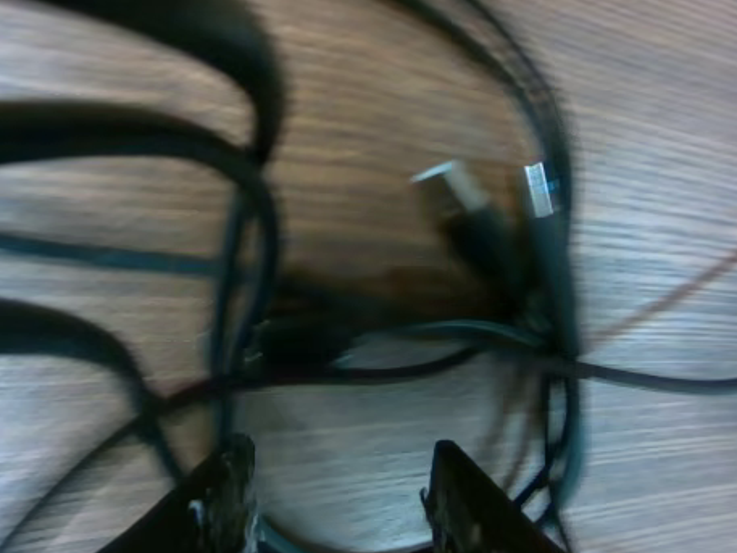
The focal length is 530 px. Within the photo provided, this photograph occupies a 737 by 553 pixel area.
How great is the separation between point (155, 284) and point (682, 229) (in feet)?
0.506

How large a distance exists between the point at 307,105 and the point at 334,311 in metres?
0.045

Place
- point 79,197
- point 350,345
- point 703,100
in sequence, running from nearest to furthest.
point 79,197
point 350,345
point 703,100

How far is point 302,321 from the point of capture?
0.383 ft

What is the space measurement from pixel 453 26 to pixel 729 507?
205 millimetres

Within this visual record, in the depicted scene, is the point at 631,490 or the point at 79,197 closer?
the point at 79,197

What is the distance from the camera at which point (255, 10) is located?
4.02 inches

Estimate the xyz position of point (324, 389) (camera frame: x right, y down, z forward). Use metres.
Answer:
(-0.010, 0.026, 0.122)

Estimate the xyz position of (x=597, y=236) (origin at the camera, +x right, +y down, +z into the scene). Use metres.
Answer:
(0.065, -0.011, 0.151)

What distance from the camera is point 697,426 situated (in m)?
0.186

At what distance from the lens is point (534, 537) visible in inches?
2.40

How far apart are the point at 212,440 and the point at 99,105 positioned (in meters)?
0.071

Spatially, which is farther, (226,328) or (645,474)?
(645,474)

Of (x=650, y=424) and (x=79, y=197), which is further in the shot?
(x=650, y=424)

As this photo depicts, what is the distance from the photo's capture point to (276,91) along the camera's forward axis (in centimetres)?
10.6

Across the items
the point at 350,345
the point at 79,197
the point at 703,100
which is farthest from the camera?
the point at 703,100

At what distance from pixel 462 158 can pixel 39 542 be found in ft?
0.404

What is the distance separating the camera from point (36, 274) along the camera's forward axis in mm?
93

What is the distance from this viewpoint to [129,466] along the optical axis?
10.6 centimetres

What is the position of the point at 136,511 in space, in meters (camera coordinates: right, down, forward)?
(-0.049, 0.050, 0.108)

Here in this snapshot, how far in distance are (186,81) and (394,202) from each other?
0.051 metres

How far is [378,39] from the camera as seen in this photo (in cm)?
11.4

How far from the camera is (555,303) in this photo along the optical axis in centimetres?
14.5
